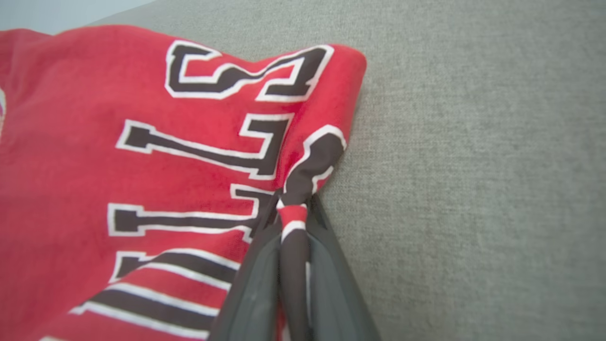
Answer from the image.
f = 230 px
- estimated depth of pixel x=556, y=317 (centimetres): 6.6
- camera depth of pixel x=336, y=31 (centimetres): 13.4
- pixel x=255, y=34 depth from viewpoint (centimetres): 15.1
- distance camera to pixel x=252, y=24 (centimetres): 15.5
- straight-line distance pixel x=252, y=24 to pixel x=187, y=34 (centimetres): 5.5
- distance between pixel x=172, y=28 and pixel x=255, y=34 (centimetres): 8.9
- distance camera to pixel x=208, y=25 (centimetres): 17.1
